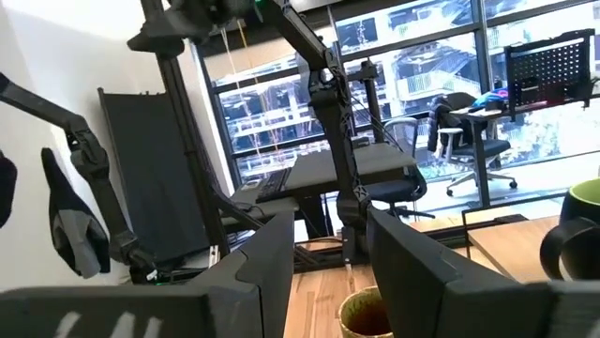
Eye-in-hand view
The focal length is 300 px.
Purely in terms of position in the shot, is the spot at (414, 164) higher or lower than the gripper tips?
Higher.
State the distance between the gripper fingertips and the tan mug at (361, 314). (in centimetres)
39.0 cm.
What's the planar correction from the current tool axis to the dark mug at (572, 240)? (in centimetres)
Right by 22.3 cm, down by 9.6 cm.
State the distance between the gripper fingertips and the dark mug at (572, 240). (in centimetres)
27.5 cm.
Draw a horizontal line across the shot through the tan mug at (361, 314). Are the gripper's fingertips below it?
No.
